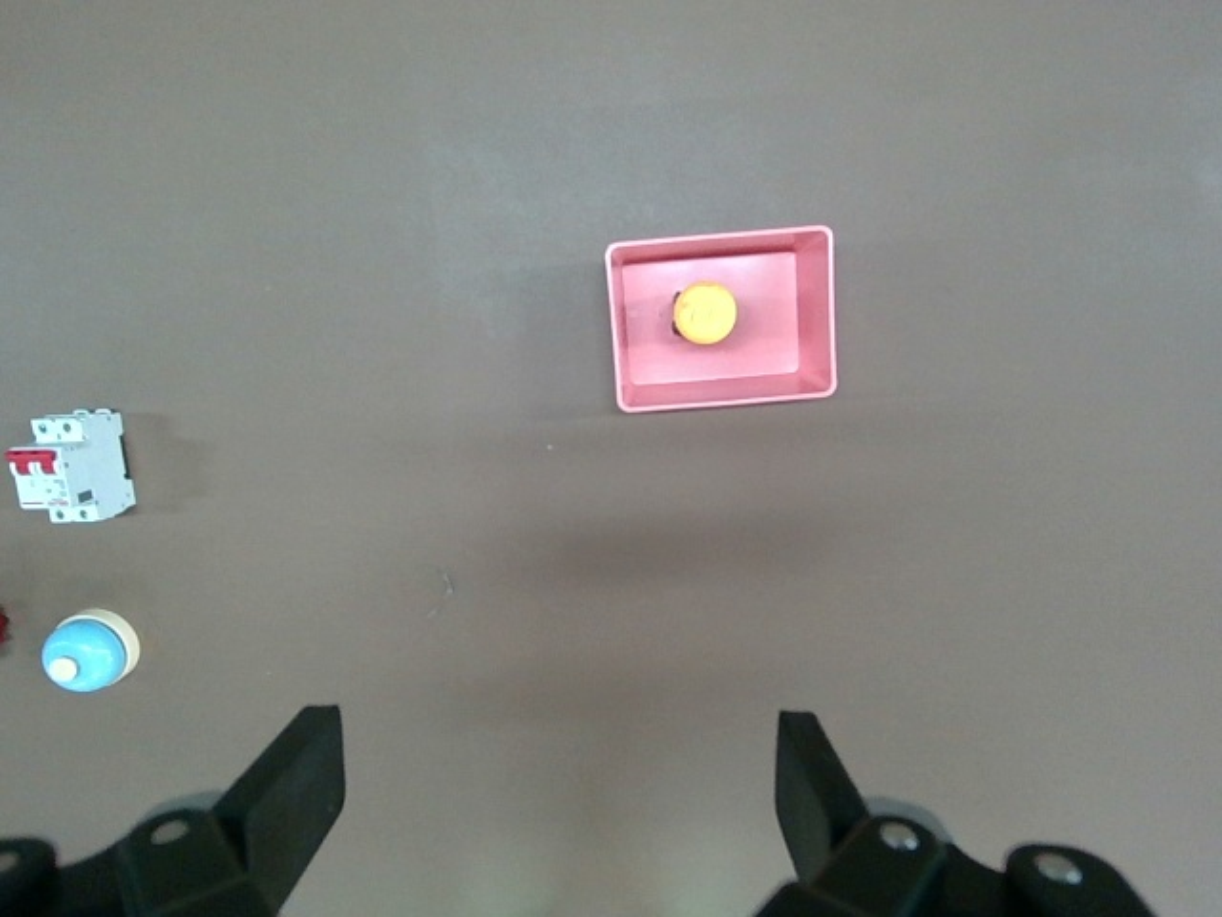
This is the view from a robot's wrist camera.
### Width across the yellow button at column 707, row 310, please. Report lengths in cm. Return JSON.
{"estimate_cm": 3.8}

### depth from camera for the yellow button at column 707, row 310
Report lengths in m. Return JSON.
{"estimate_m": 0.460}

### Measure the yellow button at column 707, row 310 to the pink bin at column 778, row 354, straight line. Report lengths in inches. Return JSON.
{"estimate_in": 4.3}

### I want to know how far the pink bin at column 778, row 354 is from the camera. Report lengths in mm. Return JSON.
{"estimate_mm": 548}

